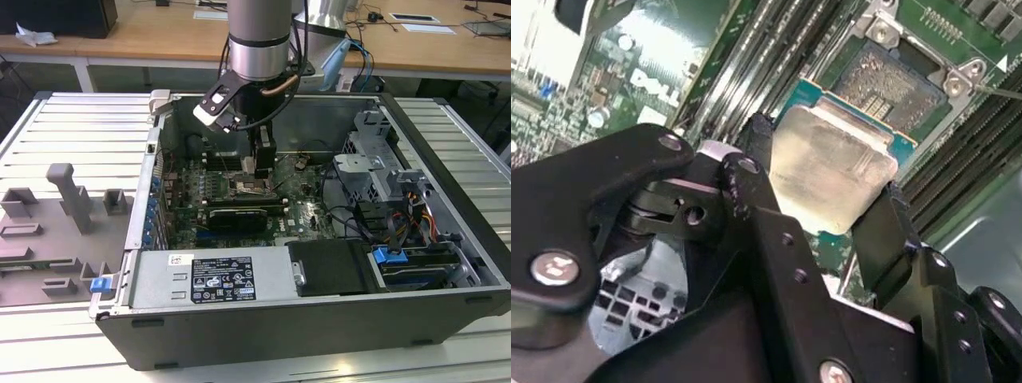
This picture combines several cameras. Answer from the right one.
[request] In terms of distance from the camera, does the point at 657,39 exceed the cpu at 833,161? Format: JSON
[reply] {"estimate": true}
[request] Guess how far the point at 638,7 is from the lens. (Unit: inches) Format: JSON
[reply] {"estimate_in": 7.9}
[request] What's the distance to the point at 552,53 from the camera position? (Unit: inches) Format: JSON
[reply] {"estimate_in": 8.2}
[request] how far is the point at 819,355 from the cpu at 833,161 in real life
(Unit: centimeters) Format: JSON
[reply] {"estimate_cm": 8.5}
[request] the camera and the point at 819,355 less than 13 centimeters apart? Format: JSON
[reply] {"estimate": true}
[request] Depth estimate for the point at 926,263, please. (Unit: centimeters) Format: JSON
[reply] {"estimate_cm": 11.1}
